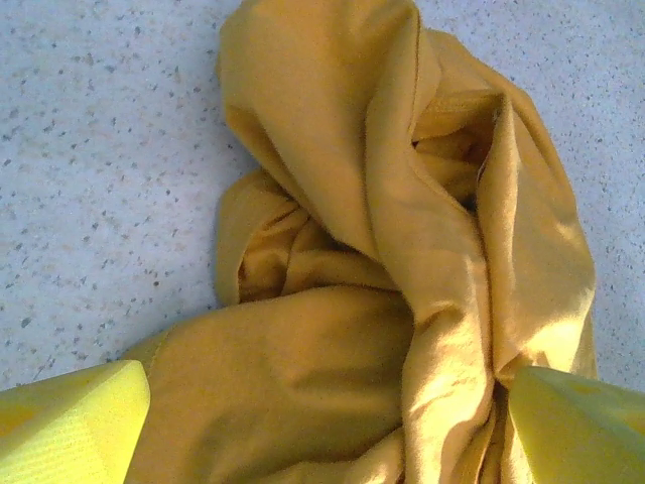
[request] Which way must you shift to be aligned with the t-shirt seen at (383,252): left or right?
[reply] For the t-shirt seen at (383,252), it's right.
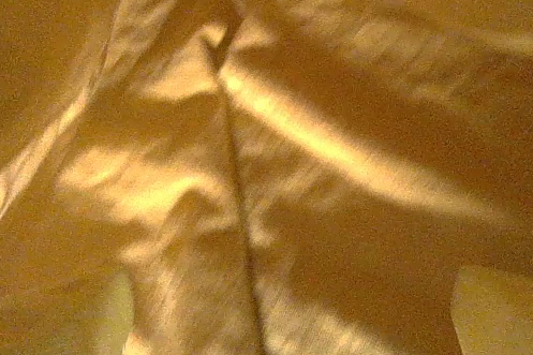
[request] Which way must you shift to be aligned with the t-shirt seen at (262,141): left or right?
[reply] For the t-shirt seen at (262,141), it's left.
